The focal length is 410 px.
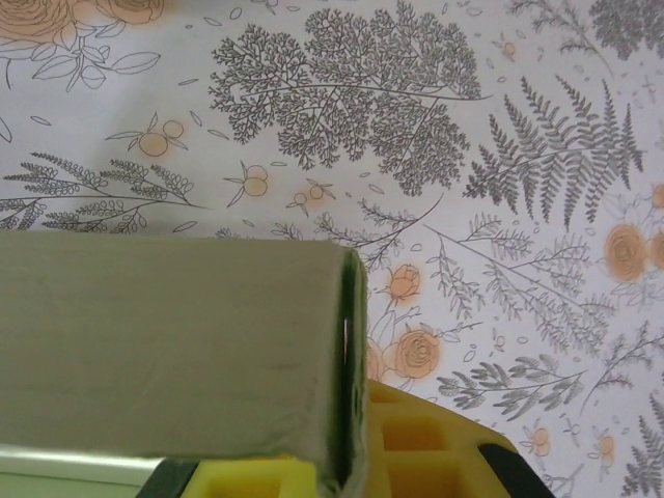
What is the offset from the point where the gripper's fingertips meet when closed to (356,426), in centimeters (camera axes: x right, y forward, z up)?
(0.2, -2.3, 0.5)

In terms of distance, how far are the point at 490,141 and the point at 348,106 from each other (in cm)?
9.2

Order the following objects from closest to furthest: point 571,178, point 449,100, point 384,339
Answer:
point 384,339, point 449,100, point 571,178

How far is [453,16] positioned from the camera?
0.777 feet

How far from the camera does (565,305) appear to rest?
25.8 centimetres

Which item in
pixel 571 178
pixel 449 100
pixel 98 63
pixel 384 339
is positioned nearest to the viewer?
pixel 98 63

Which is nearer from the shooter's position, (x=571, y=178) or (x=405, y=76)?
(x=405, y=76)

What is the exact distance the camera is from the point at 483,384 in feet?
0.767

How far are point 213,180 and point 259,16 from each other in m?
0.085

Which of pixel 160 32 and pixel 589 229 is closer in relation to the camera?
pixel 160 32

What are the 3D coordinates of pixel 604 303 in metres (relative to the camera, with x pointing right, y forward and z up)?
(0.181, 0.269, -0.037)

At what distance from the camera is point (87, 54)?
171mm

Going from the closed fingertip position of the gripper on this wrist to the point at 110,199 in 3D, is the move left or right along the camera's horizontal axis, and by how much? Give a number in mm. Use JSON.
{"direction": "left", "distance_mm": 97}

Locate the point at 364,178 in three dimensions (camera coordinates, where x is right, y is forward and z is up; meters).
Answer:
(0.016, 0.213, 0.037)

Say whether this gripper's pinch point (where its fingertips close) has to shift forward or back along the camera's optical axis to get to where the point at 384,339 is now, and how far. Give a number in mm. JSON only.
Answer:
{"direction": "forward", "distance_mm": 120}

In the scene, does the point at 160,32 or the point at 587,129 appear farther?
the point at 587,129

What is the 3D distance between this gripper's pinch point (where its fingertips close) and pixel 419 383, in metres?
0.139

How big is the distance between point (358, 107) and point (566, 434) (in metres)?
0.238

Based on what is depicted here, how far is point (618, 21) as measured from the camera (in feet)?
0.937

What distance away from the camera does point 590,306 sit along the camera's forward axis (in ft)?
0.870

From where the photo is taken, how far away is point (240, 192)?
0.626 feet

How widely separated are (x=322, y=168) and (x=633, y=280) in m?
0.236

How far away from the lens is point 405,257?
0.719 feet

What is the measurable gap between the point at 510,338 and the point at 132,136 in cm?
23.0

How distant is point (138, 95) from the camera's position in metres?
0.177

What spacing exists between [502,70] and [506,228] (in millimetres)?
98

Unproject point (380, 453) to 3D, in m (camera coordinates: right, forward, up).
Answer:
(0.007, 0.061, -0.031)
